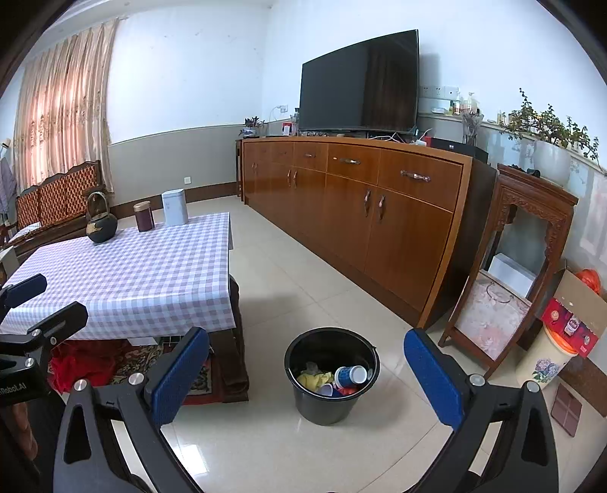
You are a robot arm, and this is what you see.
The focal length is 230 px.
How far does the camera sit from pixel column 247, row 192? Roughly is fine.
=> 244 centimetres
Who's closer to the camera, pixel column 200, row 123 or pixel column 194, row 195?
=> pixel column 200, row 123
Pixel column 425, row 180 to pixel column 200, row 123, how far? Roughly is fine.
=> 270 centimetres
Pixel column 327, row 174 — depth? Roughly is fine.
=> 122 centimetres
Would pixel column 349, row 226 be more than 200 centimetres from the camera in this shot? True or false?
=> false
